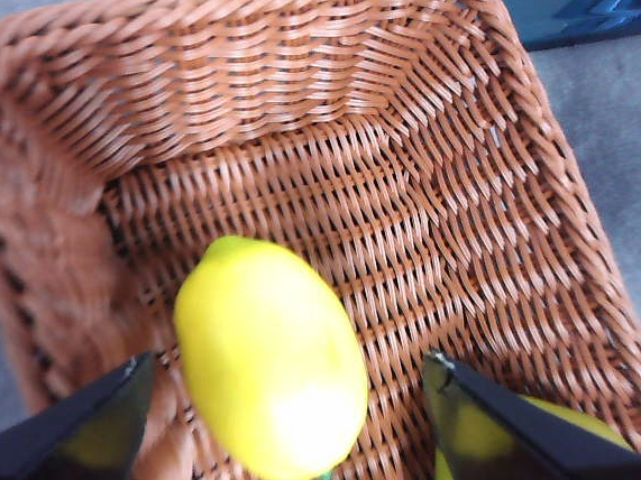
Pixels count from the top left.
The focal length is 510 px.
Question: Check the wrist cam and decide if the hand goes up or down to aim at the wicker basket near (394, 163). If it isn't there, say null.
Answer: up

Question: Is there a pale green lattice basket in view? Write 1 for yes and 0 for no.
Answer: 0

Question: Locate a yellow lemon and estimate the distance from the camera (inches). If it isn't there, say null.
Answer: (272, 358), 5.8 inches

